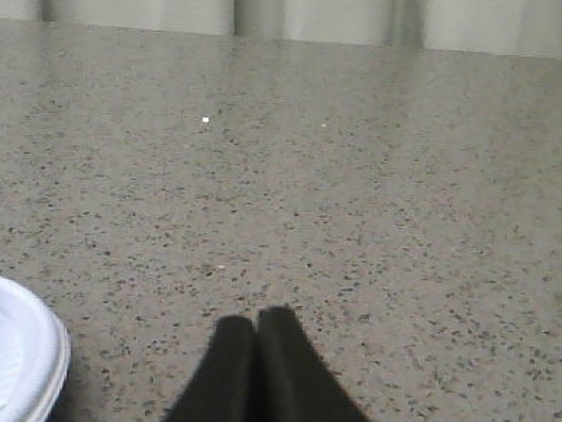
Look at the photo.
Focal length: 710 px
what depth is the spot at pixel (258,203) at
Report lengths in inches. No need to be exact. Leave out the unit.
13
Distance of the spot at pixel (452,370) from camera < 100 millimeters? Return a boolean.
false
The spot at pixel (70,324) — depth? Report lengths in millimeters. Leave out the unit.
250
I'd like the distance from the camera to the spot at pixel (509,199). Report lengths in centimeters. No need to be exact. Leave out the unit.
36
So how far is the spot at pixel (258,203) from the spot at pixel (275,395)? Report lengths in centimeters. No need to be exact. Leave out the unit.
25
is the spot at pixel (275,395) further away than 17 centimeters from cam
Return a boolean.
false
